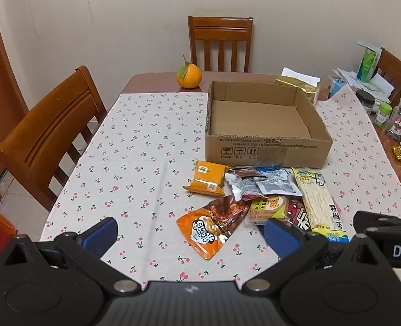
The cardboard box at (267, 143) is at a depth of 40 cm.
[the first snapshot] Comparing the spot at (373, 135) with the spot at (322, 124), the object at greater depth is the spot at (373, 135).
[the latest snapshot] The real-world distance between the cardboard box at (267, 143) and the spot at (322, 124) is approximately 15 cm.
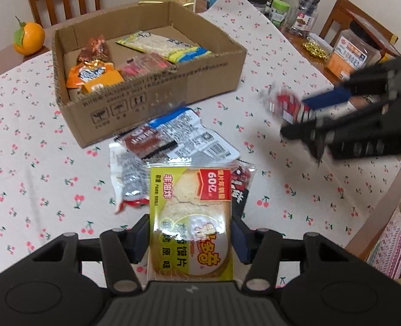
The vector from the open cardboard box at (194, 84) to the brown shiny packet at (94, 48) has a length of 20 cm.
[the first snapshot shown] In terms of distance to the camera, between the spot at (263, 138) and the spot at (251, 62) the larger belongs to the spot at (251, 62).
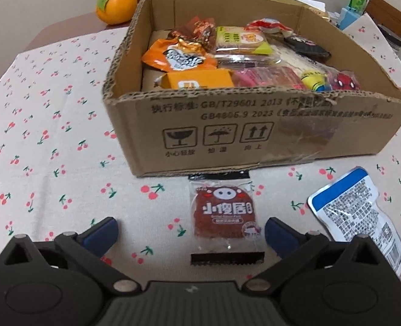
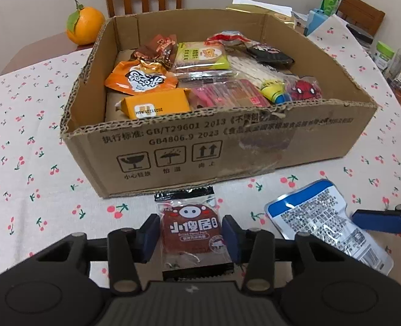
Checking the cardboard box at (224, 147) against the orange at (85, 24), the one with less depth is the cardboard box.
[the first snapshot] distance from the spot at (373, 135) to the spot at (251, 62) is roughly 105 cm
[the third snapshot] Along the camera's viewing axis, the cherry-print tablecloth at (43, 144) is 19 cm out.
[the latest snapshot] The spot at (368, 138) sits 24 cm from the camera.
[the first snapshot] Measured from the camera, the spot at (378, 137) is 49 cm away.
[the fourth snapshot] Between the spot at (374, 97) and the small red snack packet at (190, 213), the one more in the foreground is the small red snack packet at (190, 213).
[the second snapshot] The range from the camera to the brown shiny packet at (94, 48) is 32 cm.
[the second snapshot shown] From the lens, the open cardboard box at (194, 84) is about 28 cm away.
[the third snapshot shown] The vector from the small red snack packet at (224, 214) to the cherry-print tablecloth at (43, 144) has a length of 19 cm.
